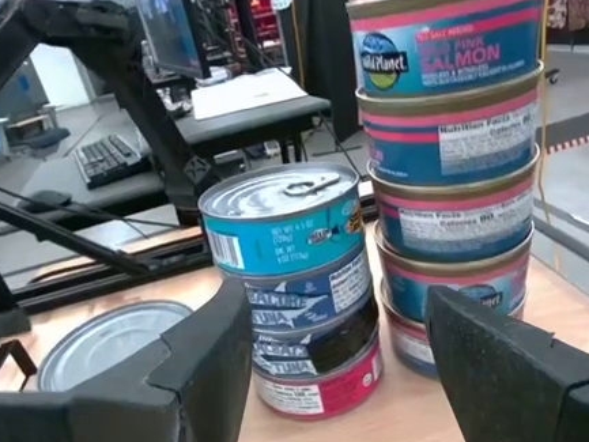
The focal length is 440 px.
(1) Estimate how far from the lens point (401, 48) is.
Solution: 18.3 centimeters
(2) Please report the distance between the lens and point (223, 74).
Solution: 151.9 centimeters
(3) Quick one: depth of point (108, 142)?
Solution: 135.6 centimeters
